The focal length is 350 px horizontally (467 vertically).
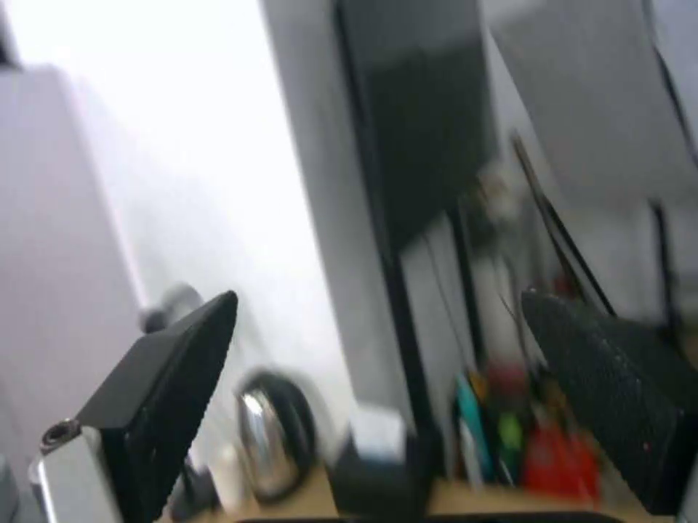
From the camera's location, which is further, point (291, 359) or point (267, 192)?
point (291, 359)

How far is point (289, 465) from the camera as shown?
856 millimetres

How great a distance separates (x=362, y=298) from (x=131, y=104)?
2.142ft

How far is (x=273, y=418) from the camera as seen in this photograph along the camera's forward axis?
83.9 centimetres

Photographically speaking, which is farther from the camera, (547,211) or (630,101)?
(547,211)

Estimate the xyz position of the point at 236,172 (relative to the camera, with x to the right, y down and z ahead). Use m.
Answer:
(-0.232, -0.139, 0.721)

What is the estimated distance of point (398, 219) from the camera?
28.07 inches

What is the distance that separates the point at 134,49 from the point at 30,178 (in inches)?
16.58

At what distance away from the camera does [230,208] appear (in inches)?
30.63

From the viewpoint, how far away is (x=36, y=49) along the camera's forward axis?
3.250 feet

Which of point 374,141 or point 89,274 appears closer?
point 374,141

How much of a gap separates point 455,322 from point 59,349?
4.060ft

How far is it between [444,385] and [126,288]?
1.014m

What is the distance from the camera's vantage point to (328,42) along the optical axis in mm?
722

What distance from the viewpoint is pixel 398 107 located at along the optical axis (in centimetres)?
70.0

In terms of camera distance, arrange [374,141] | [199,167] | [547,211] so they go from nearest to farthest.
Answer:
[374,141] → [199,167] → [547,211]

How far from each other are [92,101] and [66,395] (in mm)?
654

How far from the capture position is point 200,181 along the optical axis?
79.7 cm

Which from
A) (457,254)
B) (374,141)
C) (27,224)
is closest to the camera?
(374,141)

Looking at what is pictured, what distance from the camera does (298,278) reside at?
771 mm

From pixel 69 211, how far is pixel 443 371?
114.0 centimetres

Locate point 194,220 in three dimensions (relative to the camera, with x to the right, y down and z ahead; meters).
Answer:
(-0.380, -0.079, 0.862)

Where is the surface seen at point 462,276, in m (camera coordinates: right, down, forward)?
(0.403, 0.035, 1.264)
